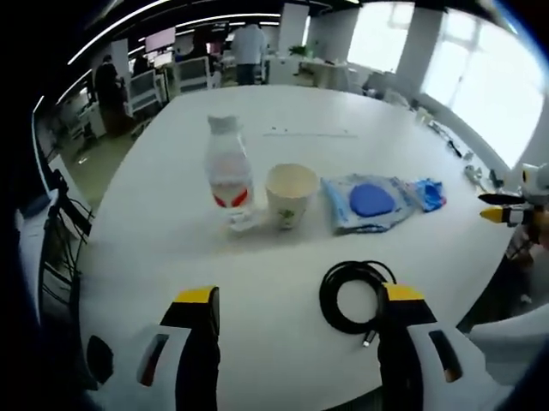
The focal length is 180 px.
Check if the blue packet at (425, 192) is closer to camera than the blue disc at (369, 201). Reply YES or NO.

NO

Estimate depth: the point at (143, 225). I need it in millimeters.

Somewhere near 248 millimeters.

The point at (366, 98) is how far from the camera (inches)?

36.1 inches, roughly.

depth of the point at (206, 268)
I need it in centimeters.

Around 22.7 centimeters.

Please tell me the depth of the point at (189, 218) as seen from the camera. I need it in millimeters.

271 millimeters from the camera.

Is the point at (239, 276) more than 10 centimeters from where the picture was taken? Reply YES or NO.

YES

